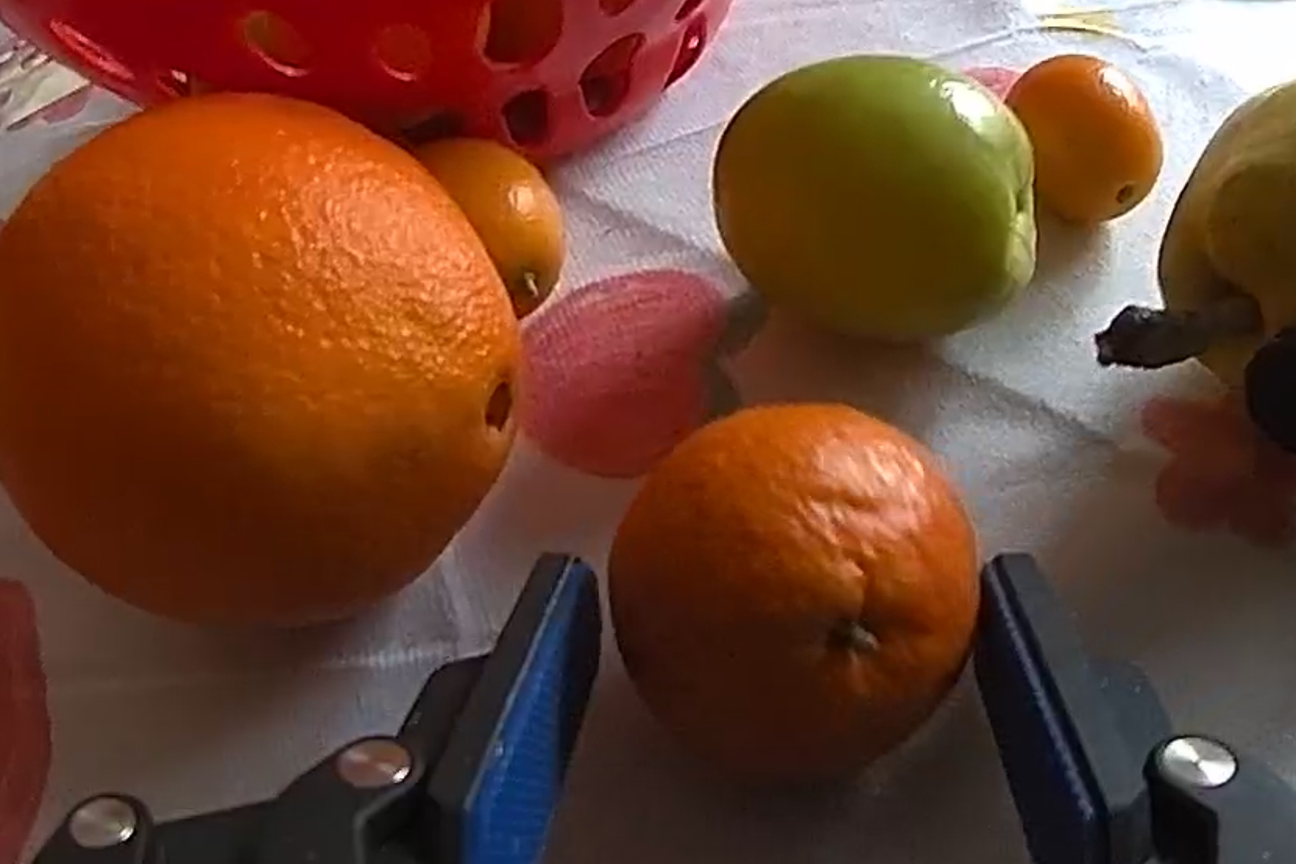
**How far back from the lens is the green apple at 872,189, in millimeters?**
roughly 142 mm

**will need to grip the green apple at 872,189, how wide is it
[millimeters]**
roughly 51 mm

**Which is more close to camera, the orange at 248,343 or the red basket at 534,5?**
the orange

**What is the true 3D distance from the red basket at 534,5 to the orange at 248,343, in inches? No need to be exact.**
roughly 3 in

